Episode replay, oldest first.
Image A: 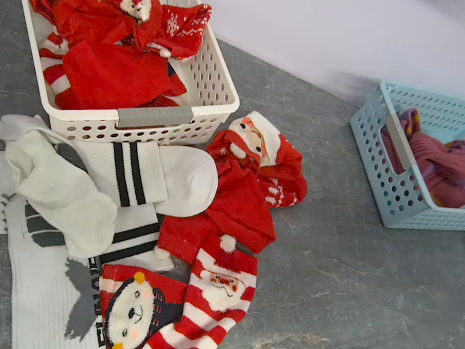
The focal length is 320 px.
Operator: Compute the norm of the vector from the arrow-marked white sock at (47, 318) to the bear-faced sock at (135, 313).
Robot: about 8.0 cm
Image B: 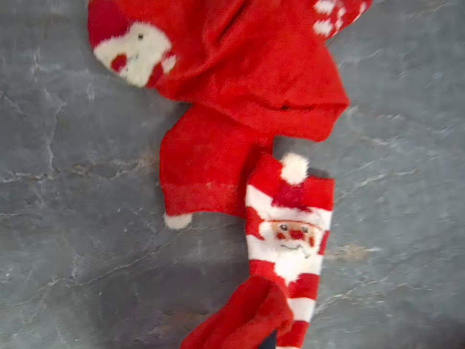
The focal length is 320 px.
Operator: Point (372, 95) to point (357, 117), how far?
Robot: about 2.2 cm
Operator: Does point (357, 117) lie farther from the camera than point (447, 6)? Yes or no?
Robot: no
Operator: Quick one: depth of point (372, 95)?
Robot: about 27.7 cm
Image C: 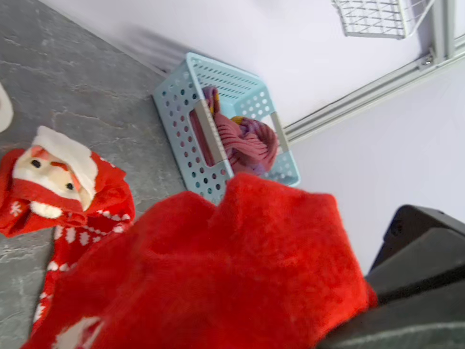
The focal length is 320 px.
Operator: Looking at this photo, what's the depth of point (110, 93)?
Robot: about 40.6 cm
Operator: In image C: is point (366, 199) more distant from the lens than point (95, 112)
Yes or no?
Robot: yes
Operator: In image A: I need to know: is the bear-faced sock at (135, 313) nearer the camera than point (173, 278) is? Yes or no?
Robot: yes
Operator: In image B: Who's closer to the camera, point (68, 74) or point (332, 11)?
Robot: point (68, 74)
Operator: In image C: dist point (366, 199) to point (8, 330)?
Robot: about 75.8 cm
